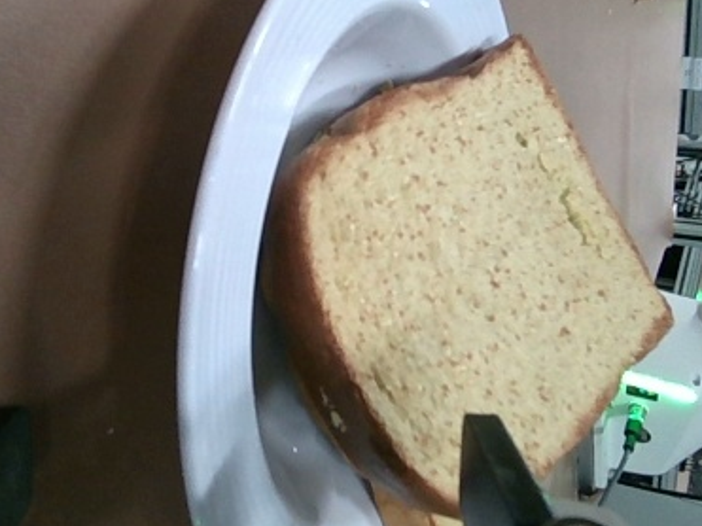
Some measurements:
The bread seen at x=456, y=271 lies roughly 7.4 cm from the fingertips.
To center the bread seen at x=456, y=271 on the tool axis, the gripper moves 5.5 cm right and 3.4 cm up.
